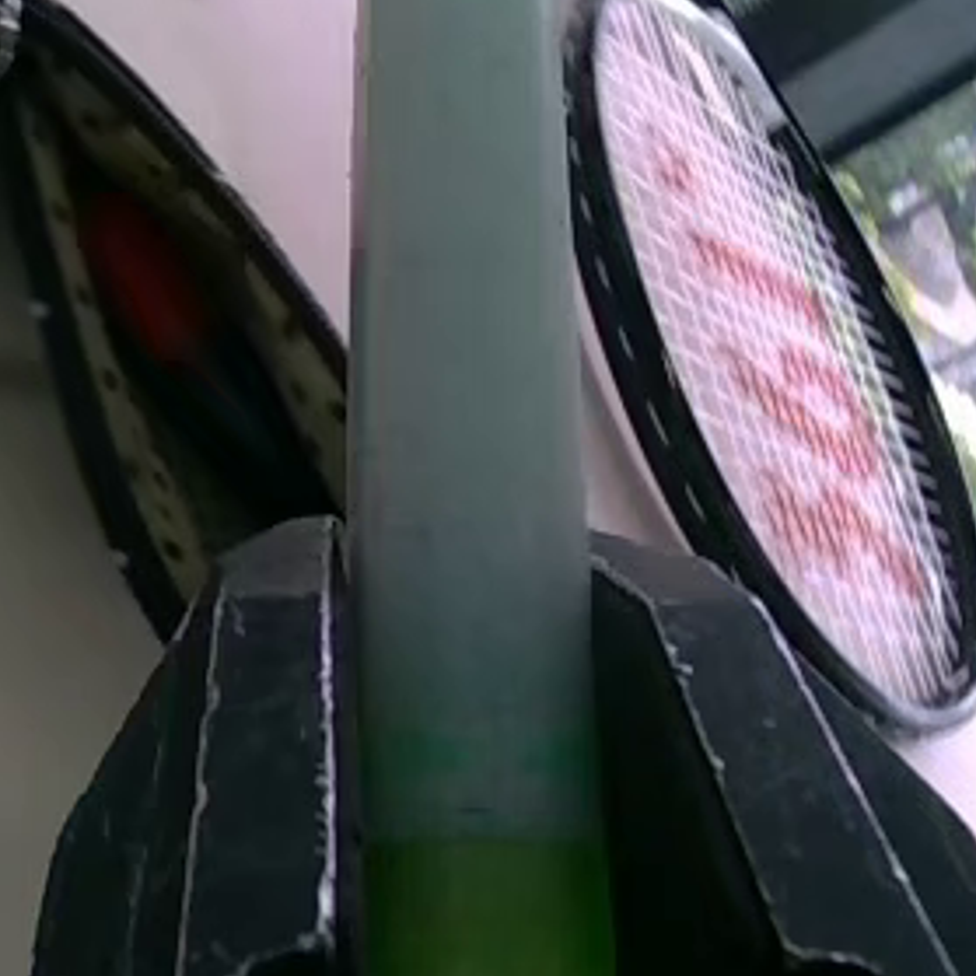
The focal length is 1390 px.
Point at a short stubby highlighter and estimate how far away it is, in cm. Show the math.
Pixel: (467, 456)
Opposite edges: (347, 559), (584, 539)
Span in the image = sqrt((584 - 347)^2 + (559 - 539)^2) = 238 px
Real span: about 1.5 cm
Depth = focal length * real span / span in the image = 1390 * 1.5 / 238 = 8.8 cm
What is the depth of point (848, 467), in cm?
48.9
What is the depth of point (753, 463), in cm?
44.4
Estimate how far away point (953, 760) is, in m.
0.451
